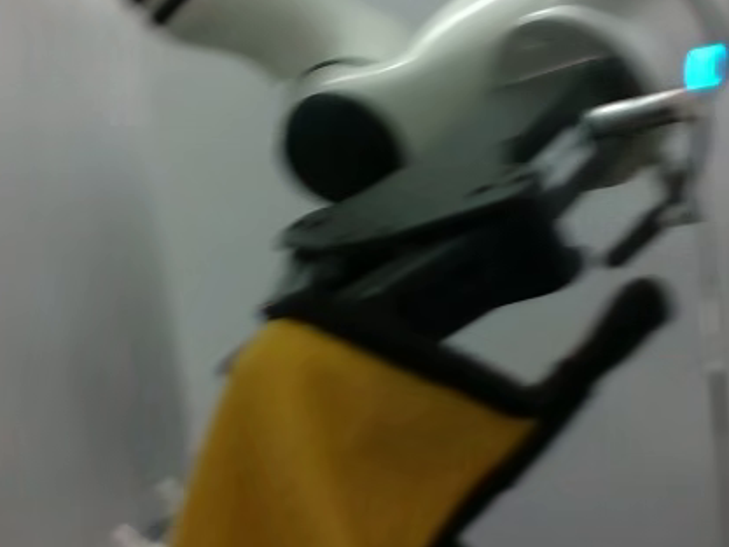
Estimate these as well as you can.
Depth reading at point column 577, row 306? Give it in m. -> 0.762 m
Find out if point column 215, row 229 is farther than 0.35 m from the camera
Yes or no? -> Yes
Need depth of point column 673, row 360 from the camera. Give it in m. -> 0.755 m
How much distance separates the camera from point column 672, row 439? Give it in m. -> 0.762 m
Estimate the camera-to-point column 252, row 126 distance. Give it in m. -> 0.809 m
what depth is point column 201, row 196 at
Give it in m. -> 0.824 m
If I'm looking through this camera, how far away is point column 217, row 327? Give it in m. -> 0.834 m
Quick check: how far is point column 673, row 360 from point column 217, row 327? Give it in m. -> 0.345 m
